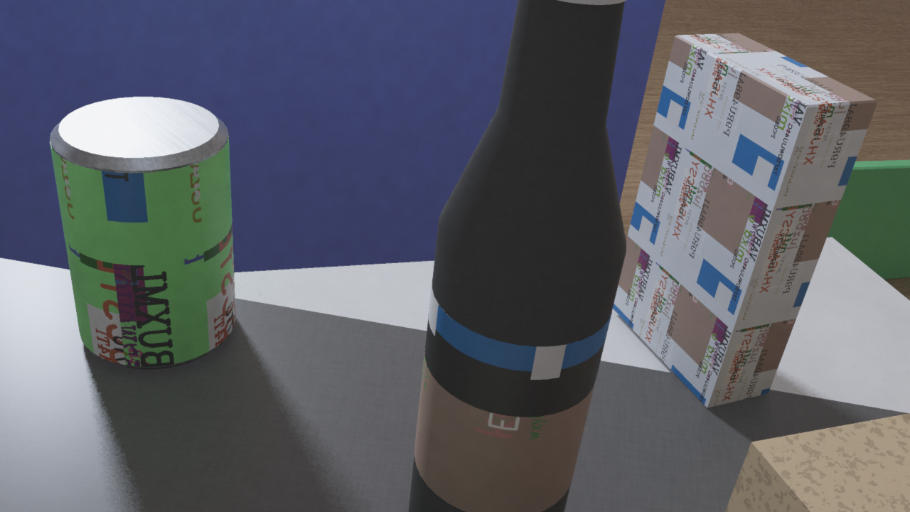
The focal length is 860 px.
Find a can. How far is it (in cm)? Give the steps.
Location: (147, 229)
Endpoints: (137, 97), (152, 368)
Size in pixels = √((152 - 137)² + (368 - 97)²) = 271 px
Physical size ≈ 12.5 cm
Depth = focal length · physical size / size in pixels = 860 · 12.5 / 271 = 39.7 cm
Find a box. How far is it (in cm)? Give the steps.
Location: (735, 209)
Endpoints: (665, 363), (781, 54)
Size in pixels = √((781 - 665)² + (363 - 54)²) = 330 px
Physical size ≈ 16.3 cm
Depth = focal length · physical size / size in pixels = 860 · 16.3 / 330 = 42.5 cm
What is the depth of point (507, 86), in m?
0.243
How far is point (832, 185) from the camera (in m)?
0.373
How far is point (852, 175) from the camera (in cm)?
192.3
